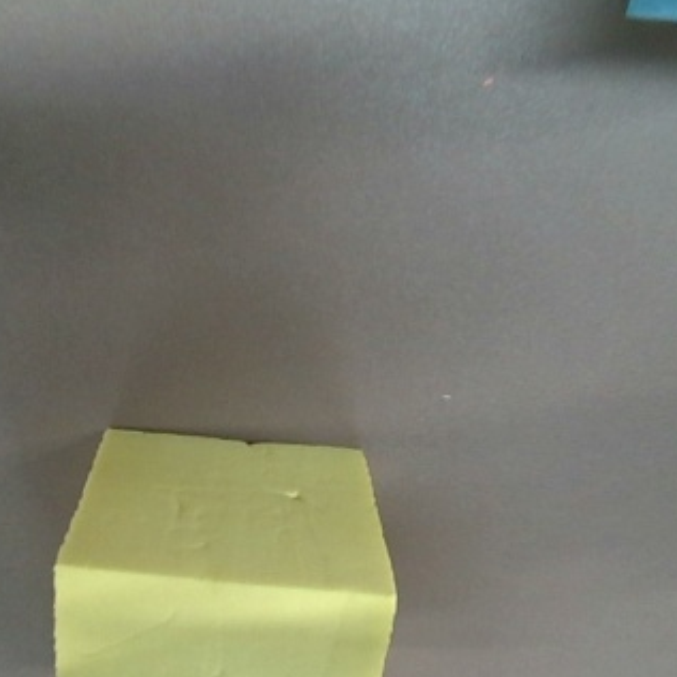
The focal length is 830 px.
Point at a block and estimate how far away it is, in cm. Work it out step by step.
Position in the image: (225, 584)
Opposite edges: (56, 614), (386, 641)
Size in pixels = √((386 − 56)² + (641 − 614)²) = 331 px
True size ≈ 6.1 cm
Depth = focal length × true size / size in pixels = 830 × 6.1 / 331 = 15.3 cm
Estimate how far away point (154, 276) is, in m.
0.18
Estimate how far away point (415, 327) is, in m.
0.18
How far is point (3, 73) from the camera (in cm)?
16.4
